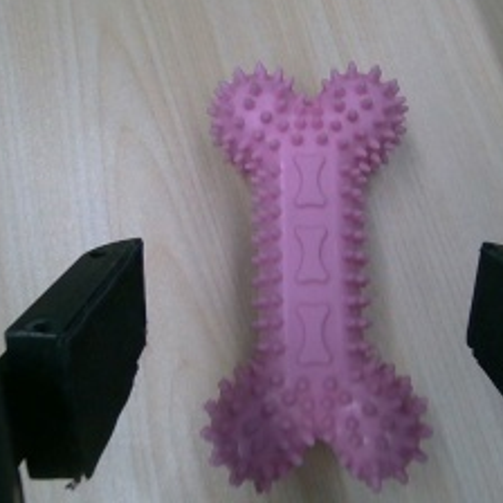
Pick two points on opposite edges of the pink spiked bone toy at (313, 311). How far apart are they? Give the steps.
True size: about 9.2 cm
Opposite edges: (310, 100), (316, 439)
Apparent size = sqrt((316 - 310)^2 + (439 - 100)^2) = 339 px
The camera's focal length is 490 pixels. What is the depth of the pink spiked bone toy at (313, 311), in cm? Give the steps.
Depth = focal length * true size / apparent size = 490 * 9.2 / 339 = 13.3 cm
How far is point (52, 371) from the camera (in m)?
0.065
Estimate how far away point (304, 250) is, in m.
0.131
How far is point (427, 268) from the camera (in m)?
0.155
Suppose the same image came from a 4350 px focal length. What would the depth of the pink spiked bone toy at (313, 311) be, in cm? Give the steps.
Depth = focal length * true size / apparent size = 4350 * 9.2 / 339 = 118.1 cm
